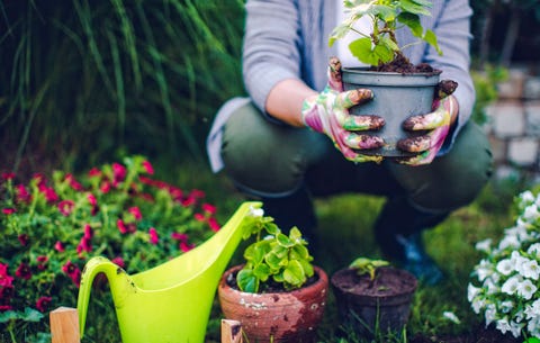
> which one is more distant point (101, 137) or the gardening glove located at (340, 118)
Point (101, 137).
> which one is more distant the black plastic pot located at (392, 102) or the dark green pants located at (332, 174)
The dark green pants.
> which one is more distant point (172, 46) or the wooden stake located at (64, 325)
Point (172, 46).
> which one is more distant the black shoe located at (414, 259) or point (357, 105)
The black shoe located at (414, 259).
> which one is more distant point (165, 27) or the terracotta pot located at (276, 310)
Point (165, 27).
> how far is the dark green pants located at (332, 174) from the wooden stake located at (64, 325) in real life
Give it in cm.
65.0 centimeters.
